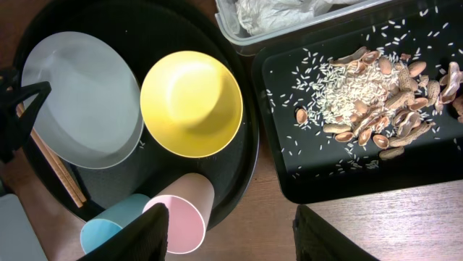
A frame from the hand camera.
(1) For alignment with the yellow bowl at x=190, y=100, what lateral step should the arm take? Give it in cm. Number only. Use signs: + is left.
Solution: 5.2
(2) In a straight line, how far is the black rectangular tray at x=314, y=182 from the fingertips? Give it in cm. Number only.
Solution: 24.3
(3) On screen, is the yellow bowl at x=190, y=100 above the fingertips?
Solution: yes
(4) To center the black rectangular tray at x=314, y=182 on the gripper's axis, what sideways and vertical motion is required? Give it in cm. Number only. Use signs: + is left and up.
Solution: [-11.0, -11.9]
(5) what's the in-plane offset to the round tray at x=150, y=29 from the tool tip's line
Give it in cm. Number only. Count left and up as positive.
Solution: [10.3, 6.4]
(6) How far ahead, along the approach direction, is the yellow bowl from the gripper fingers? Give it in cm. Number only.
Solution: 22.0
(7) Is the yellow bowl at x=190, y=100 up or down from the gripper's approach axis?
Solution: down
